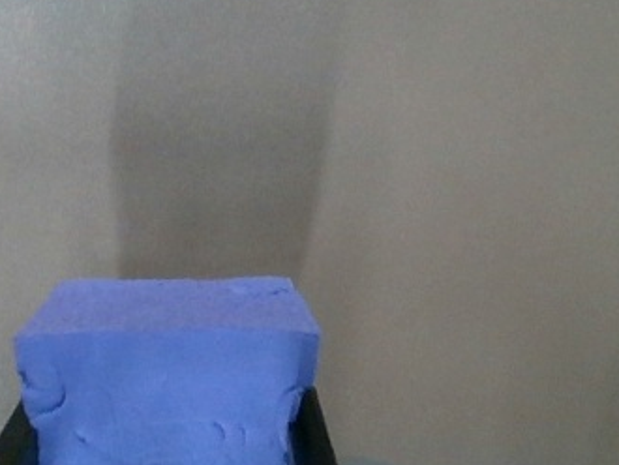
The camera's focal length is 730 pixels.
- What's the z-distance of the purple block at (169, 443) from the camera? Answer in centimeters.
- Roughly 13.8 centimeters.
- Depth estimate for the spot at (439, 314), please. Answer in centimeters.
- Roughly 27.6 centimeters.
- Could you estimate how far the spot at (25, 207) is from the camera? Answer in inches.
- Roughly 9.0 inches.
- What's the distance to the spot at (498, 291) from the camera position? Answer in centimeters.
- Roughly 28.0 centimeters.
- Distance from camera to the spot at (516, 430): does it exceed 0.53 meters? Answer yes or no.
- No.
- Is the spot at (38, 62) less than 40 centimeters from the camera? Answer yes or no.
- Yes.
